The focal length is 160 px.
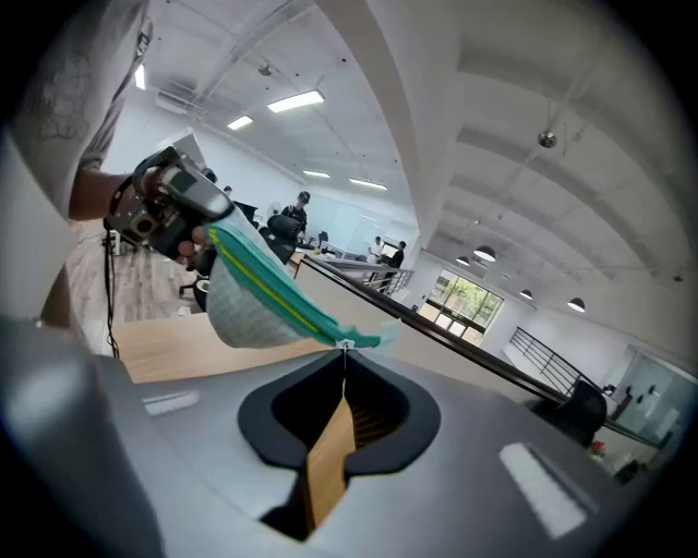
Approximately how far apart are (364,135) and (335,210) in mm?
3151

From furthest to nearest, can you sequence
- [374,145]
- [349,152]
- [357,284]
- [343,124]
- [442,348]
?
[349,152]
[374,145]
[343,124]
[357,284]
[442,348]

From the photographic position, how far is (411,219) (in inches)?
206.32

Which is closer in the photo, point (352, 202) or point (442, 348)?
point (442, 348)

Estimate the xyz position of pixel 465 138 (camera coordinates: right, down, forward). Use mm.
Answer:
(2104, -2394, 2069)

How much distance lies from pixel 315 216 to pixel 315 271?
6.250 metres

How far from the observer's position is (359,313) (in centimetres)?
73.4

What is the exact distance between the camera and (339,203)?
6173mm

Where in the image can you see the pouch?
[245,303]

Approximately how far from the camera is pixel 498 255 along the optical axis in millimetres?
5204

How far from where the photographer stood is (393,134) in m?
1.107

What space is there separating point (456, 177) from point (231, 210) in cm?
480.0

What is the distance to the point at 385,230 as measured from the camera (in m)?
5.567

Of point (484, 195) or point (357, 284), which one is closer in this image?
point (357, 284)

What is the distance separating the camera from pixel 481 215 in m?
4.080

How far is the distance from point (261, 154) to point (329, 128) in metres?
3.000

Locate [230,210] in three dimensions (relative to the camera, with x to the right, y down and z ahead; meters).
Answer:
(-0.106, -0.056, 0.126)

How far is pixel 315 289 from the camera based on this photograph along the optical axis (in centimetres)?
84.8
